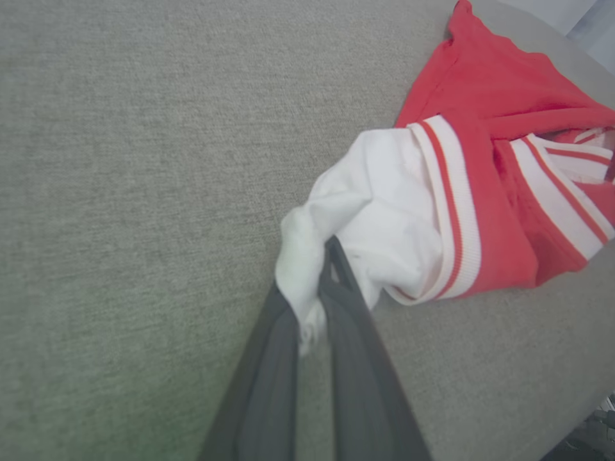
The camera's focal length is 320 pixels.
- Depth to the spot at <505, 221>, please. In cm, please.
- about 11.9 centimetres
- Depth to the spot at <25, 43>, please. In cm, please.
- about 13.9 centimetres
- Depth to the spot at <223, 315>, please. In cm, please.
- about 11.2 centimetres
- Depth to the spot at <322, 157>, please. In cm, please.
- about 15.1 centimetres
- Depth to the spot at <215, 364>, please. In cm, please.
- about 10.6 centimetres
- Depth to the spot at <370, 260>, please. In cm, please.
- about 10.1 centimetres
